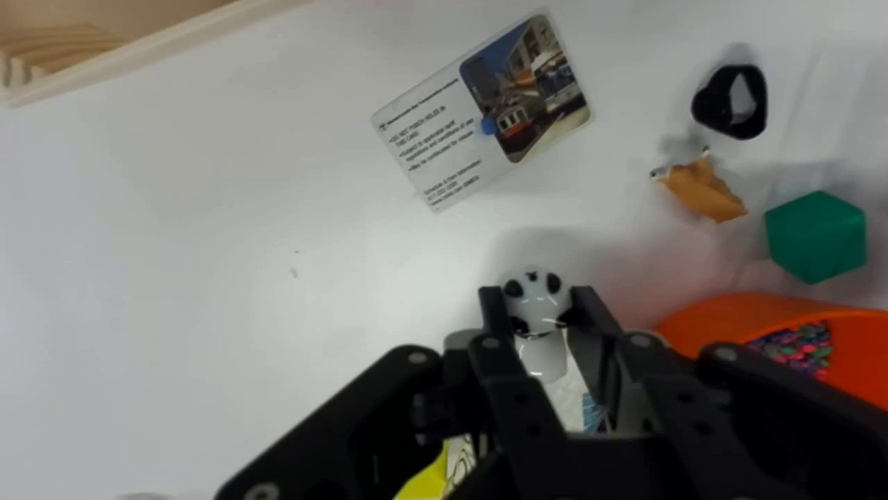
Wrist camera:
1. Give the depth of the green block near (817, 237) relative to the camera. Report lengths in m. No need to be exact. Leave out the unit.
0.23
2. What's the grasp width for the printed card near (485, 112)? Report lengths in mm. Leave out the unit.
53
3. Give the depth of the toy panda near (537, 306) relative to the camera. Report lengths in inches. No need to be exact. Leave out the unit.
6
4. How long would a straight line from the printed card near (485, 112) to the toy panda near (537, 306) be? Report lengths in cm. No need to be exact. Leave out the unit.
10
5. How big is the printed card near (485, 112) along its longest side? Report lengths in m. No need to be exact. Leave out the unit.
0.08
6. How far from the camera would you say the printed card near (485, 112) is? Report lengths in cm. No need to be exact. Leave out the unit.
22
